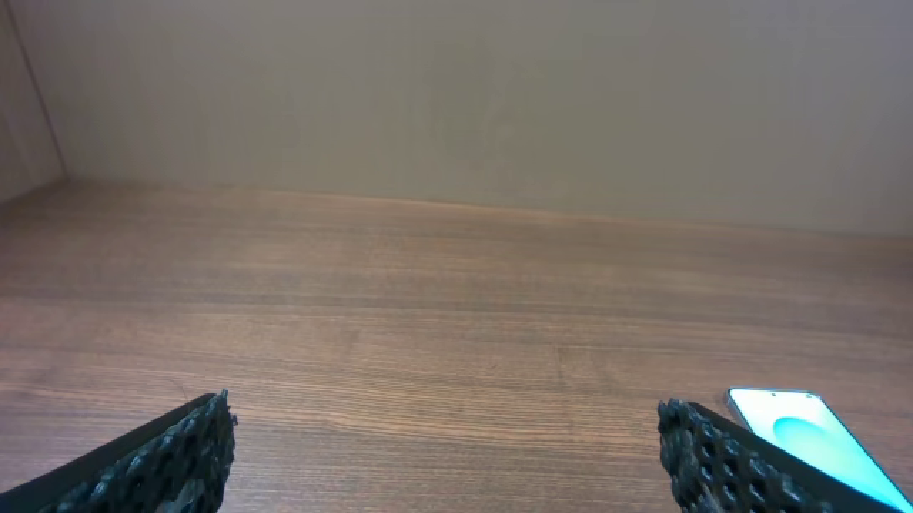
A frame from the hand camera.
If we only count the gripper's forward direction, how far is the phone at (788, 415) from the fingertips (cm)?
17.3cm
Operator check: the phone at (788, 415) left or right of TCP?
Right
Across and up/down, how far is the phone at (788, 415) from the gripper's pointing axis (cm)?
23.6cm right, 17.1cm down
